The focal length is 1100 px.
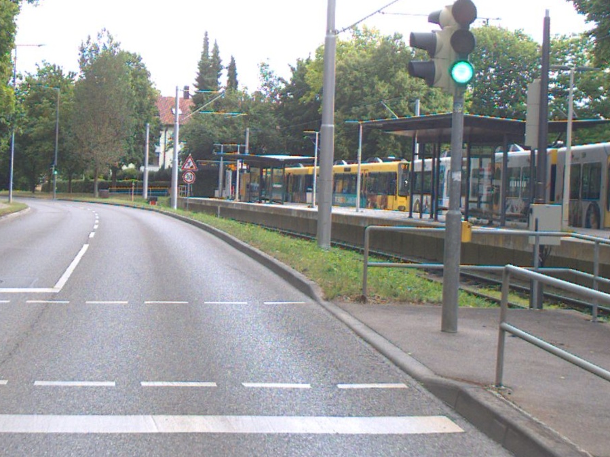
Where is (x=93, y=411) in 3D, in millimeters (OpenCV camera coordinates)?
(-1394, 1161, 7228)

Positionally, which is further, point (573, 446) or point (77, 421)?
point (77, 421)

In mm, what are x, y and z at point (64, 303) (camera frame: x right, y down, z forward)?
(-2922, 874, 13169)

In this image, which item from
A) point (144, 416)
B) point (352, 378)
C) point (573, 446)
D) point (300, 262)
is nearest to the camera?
point (573, 446)

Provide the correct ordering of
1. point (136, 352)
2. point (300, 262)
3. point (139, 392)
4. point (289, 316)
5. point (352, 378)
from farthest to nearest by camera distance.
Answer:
point (300, 262)
point (289, 316)
point (136, 352)
point (352, 378)
point (139, 392)

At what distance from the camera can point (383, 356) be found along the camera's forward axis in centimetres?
988

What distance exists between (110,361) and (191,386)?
46.2 inches

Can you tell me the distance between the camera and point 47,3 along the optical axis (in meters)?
44.9

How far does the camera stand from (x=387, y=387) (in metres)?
8.42

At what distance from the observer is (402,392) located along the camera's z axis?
826 cm

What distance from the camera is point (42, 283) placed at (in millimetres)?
15575

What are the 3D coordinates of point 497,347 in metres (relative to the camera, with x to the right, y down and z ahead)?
(1.79, 1.06, 10.58)

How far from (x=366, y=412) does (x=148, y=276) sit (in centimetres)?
1012

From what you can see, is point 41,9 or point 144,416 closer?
point 144,416

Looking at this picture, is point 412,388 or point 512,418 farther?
point 412,388

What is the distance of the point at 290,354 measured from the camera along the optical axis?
9.85 m

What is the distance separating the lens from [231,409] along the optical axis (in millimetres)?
7455

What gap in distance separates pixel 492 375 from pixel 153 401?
2.89m

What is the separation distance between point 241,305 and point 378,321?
2.14 meters

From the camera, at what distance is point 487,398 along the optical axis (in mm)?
7247

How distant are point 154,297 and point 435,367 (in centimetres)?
575

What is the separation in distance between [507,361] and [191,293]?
5920 mm

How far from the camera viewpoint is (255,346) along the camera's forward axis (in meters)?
10.3
